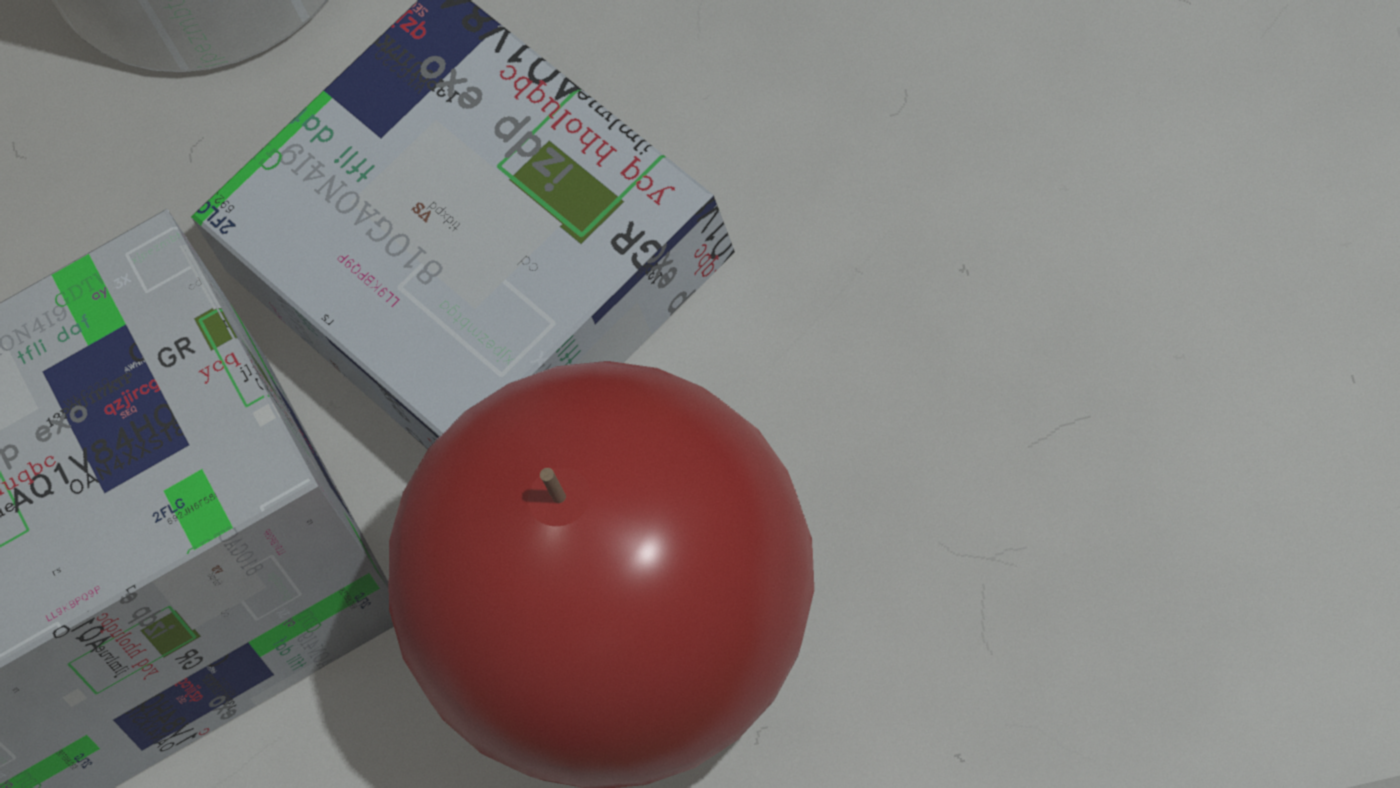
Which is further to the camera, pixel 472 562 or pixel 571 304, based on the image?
pixel 571 304

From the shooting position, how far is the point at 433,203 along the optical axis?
745 mm

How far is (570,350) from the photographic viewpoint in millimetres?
731

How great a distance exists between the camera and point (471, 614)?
0.66m

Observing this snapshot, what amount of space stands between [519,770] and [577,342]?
9.4 cm

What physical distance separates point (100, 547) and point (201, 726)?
65 mm

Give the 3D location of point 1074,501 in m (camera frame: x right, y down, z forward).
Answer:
(0.074, 0.021, 0.721)

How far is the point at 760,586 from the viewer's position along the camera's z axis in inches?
26.20

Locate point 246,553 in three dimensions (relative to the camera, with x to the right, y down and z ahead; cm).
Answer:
(-8.4, 3.0, 68.3)

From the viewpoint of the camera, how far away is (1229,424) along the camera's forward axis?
2.370 feet

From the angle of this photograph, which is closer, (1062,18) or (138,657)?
(138,657)

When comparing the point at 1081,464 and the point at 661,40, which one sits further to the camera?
the point at 661,40

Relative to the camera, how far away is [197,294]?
697mm

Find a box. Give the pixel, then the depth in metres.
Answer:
(461, 221), 0.742 metres

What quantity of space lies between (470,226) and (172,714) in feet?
0.38

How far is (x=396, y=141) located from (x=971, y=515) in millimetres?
141

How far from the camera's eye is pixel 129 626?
2.242ft

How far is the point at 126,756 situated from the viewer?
2.375 ft
